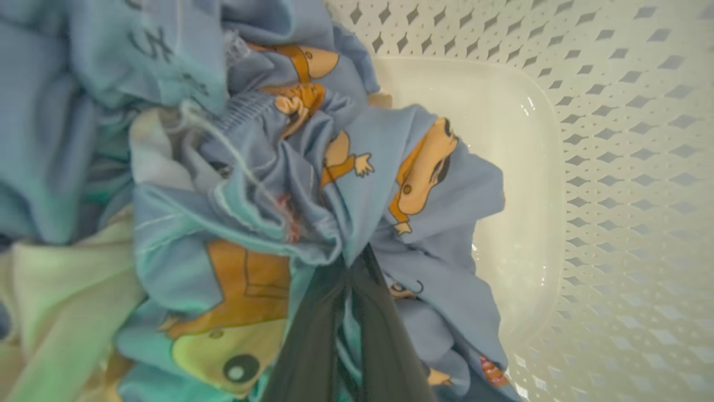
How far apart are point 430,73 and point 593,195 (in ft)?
0.341

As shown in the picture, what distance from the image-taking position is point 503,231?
0.547ft

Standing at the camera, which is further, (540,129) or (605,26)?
(540,129)

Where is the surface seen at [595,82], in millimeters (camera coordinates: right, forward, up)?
(107, 117, 50)

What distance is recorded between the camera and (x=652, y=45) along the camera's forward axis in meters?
0.094

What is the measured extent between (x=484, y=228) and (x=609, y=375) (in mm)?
90

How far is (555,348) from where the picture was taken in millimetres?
144

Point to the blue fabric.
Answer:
[312, 184]

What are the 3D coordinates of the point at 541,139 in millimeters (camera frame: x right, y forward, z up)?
(102, 148, 30)

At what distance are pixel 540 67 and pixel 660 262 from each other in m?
0.104

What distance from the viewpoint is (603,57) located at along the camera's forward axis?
10.9 centimetres

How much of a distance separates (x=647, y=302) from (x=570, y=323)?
0.038 meters

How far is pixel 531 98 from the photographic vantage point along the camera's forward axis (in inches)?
5.73

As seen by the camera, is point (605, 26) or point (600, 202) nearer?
point (605, 26)

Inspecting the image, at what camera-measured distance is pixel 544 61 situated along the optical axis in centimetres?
13.0

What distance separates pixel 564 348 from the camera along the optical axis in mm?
141

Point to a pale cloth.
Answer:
(56, 291)

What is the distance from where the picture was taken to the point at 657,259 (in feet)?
0.369

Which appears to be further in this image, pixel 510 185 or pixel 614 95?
pixel 510 185
